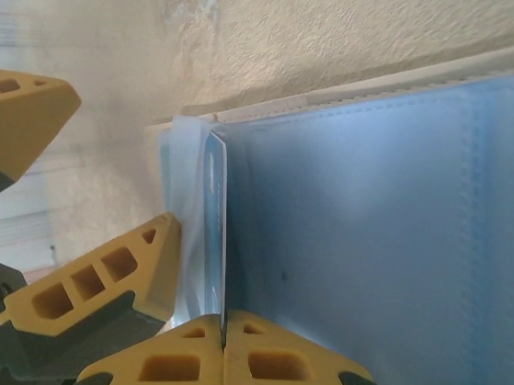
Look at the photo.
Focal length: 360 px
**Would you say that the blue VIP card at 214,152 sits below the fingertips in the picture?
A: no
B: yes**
A: no

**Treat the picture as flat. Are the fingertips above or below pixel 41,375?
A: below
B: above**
B: above

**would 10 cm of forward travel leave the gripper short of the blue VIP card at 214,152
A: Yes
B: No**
B: No

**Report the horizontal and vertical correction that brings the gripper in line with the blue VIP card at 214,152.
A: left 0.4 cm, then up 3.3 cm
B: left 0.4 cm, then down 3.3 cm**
A: left 0.4 cm, then up 3.3 cm

